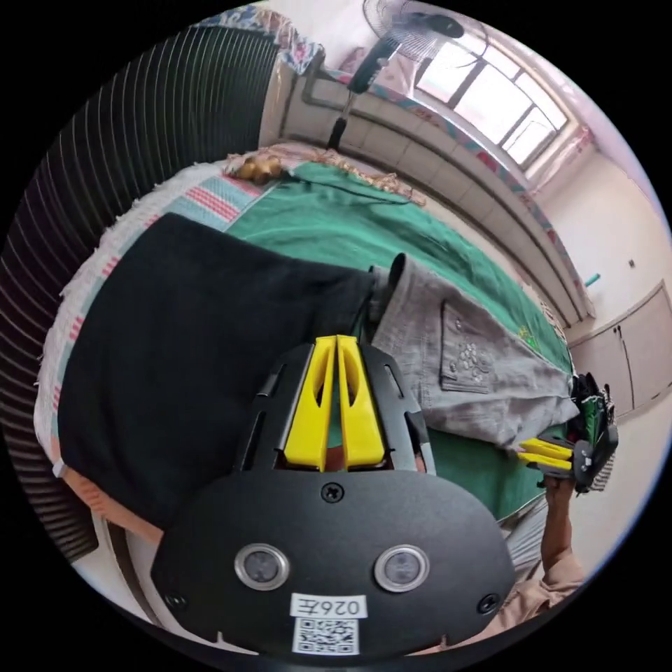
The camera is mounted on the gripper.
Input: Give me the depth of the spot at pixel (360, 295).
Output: Approx. 26.2 cm.
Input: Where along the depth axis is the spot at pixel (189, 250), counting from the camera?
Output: Approx. 21.1 cm.
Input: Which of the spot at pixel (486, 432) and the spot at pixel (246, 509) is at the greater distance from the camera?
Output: The spot at pixel (486, 432).
